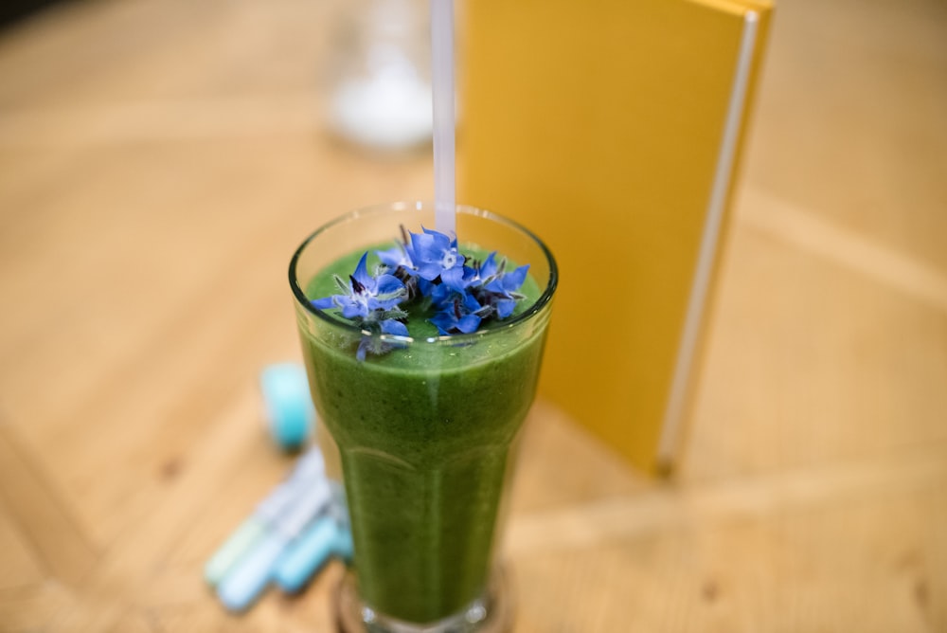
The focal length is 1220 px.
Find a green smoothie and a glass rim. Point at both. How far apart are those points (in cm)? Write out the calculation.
Green smoothie: at (422, 447), depth ~ 39.9 cm
Glass rim: at (438, 338), depth ~ 37.3 cm
Difference across the image ~ 3.7 cm
Depth difference = 39.9 - 37.3 = 2.6 cm
Distance = sqrt(difference across the image**2 + depth difference**2) = sqrt(3.7**2 + 2.6**2) = 4.5 cm
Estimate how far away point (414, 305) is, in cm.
39.6
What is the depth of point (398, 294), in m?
0.388
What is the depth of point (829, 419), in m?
0.556
